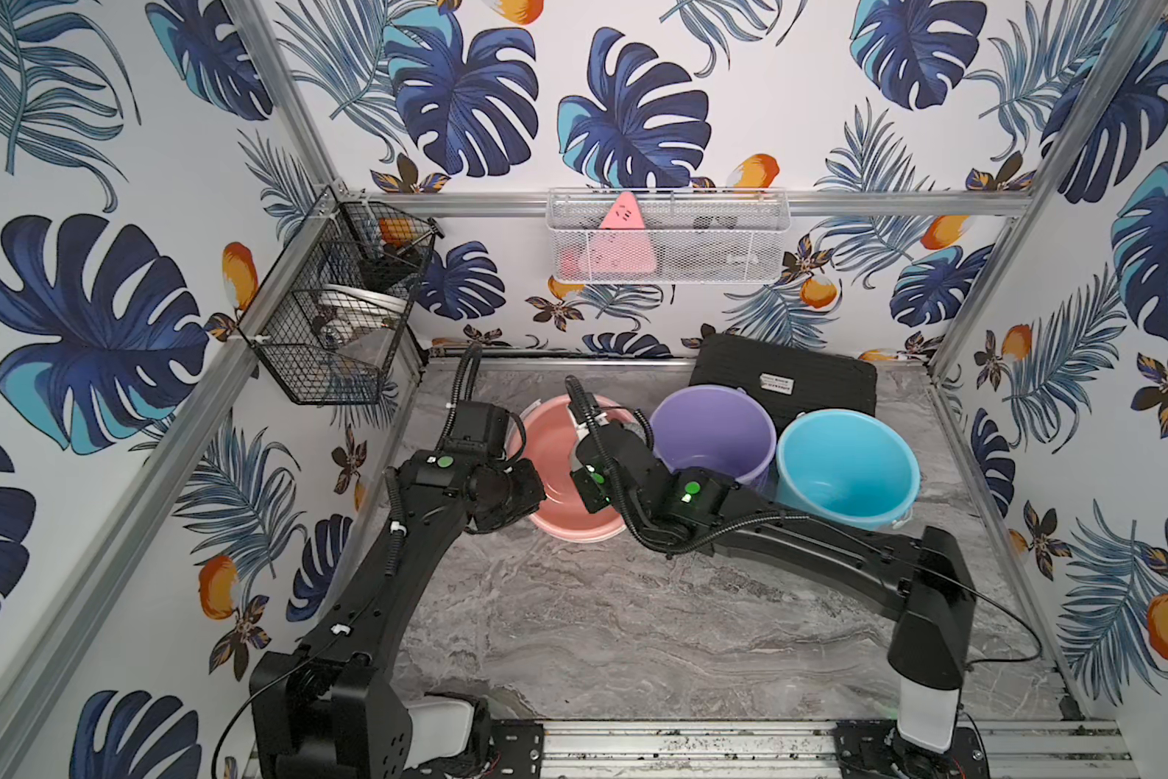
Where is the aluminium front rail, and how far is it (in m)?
(581, 758), 0.767 m
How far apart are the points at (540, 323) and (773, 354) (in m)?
0.517
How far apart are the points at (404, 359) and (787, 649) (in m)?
0.973
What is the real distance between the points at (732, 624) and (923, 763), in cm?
31.0
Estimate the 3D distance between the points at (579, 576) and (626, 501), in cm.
41.0
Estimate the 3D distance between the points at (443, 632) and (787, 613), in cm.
55.1
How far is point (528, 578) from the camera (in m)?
0.925
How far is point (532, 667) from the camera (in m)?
0.840
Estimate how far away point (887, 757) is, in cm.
75.1
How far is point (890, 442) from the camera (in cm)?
88.4
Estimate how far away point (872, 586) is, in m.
0.467
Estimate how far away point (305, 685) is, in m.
0.433
